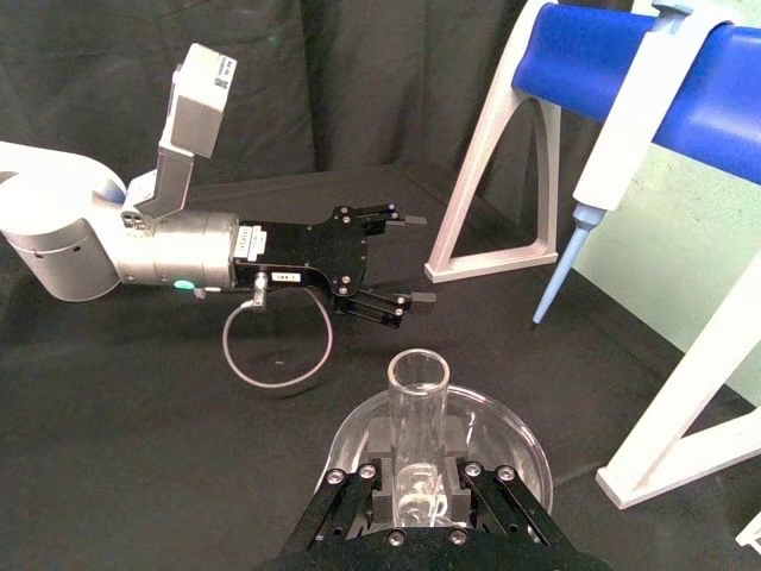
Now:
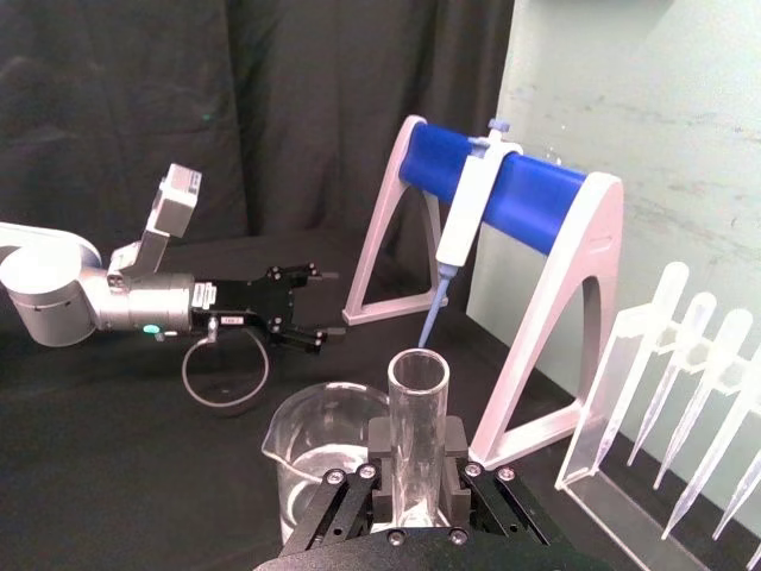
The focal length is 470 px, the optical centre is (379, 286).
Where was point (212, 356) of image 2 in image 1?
[264, 316]
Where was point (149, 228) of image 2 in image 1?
[164, 145]
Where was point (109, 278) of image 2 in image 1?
[125, 217]
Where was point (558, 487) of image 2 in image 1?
[742, 541]
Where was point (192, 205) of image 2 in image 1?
[219, 108]
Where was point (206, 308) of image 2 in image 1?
[252, 260]
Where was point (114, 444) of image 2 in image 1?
[143, 424]
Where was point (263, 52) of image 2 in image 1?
out of view
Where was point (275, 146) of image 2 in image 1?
[347, 61]
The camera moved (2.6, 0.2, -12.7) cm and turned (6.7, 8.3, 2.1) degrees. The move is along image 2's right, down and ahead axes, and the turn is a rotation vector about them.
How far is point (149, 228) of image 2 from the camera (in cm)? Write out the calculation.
Match in image 1: (164, 145)
Lens distortion: small
Corrected for the turn = (164, 145) rotated by (-6.7, -8.3, -2.1) degrees = (78, 204)
Disparity in x = 78 − 149 = -71 px
Pixels from centre = 78 − 379 = -301 px
Depth = (focal length × move right − pixels from centre × move ahead) / disparity = (470 × 2.6 − (-301) × (-12.7)) / (-71) = (1222 − 3822.7) / (-71) = -2600.7 / (-71) = 36.6 cm
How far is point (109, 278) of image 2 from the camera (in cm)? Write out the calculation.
Match in image 1: (125, 217)
Lens distortion: small
Corrected for the turn = (125, 217) rotated by (-6.7, -8.3, -2.1) degrees = (30, 280)
Disparity in x = 30 − 109 = -79 px
Pixels from centre = 30 − 379 = -349 px
Depth = (focal length × move right − pixels from centre × move ahead) / disparity = (470 × 2.6 − (-349) × (-12.7)) / (-79) = (1222 − 4432.3) / (-79) = -3210.3 / (-79) = 40.6 cm
